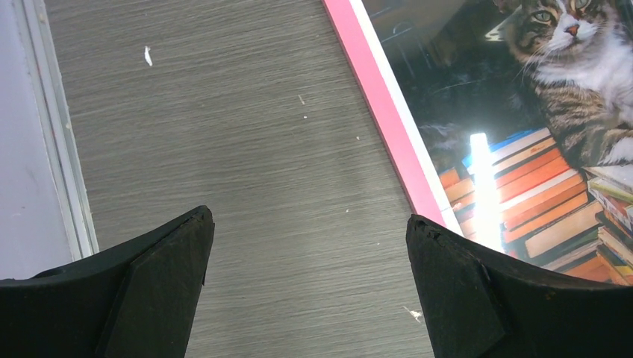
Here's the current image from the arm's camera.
Point (364, 242) sits 325 mm from the camera.
Along the camera's viewing axis, point (587, 34) is 290 mm out.
Relative to the camera, point (220, 130) sits at a depth of 326 mm.
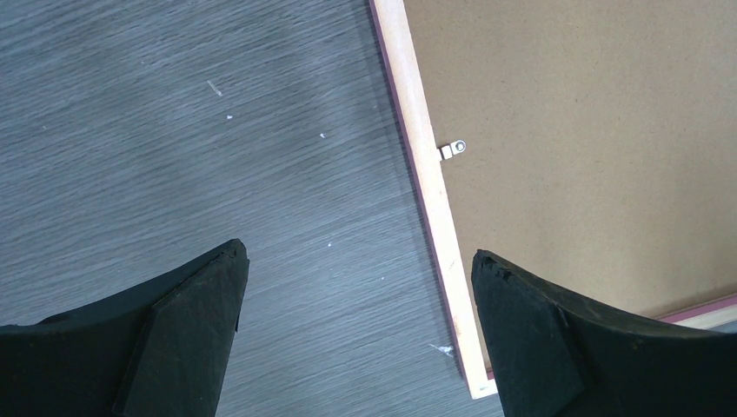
Point (407, 243) sits 261 mm from the camera.
Along the camera's viewing axis, point (424, 396) is 305 mm out.
Relative to the camera, point (288, 382) sits at a depth of 288 mm.
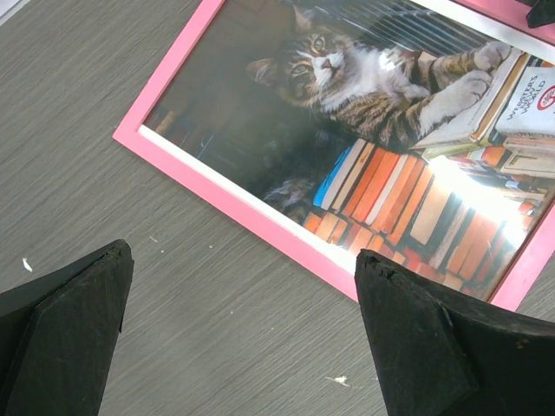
Point (147, 390) sits 392 mm from the camera.
Along the camera's viewing axis, point (200, 102) is 426 mm out.
Relative to the camera, point (549, 87) sits at a depth of 382 mm.
